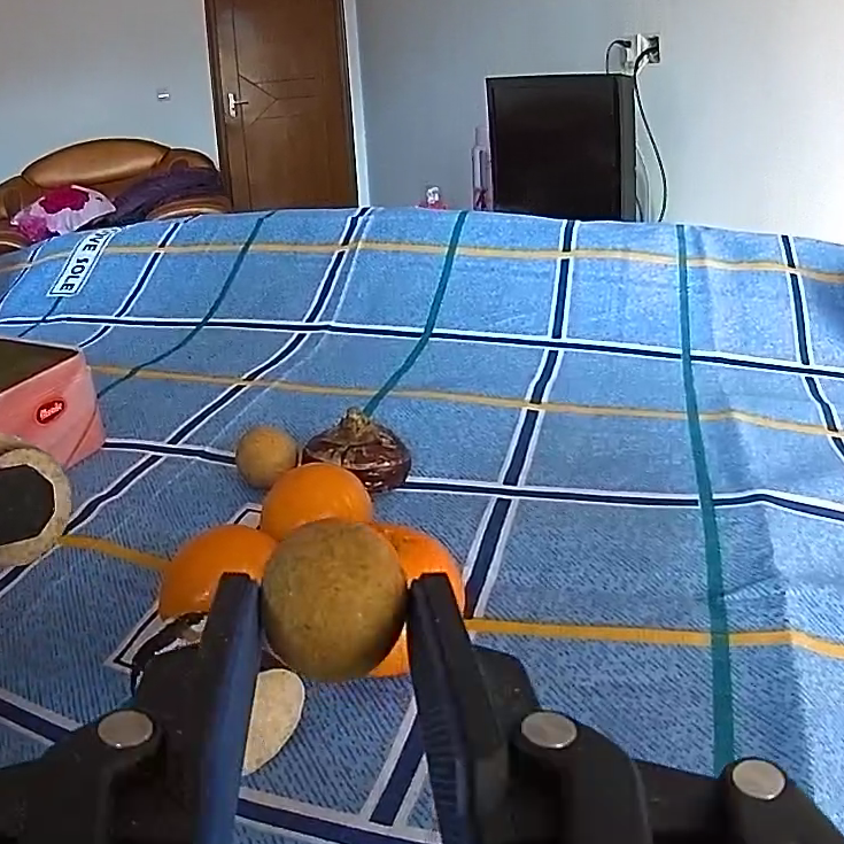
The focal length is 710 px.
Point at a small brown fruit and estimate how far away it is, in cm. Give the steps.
Location: (334, 587)
Endpoints: (334, 519), (334, 680)
Apparent size = 680 - 519 = 161 px
Actual size ≈ 2.8 cm
Depth = focal length * actual size / apparent size = 710 * 2.8 / 161 = 12.3 cm
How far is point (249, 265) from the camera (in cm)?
50.7
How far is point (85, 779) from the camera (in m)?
0.07
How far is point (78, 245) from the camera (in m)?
0.59
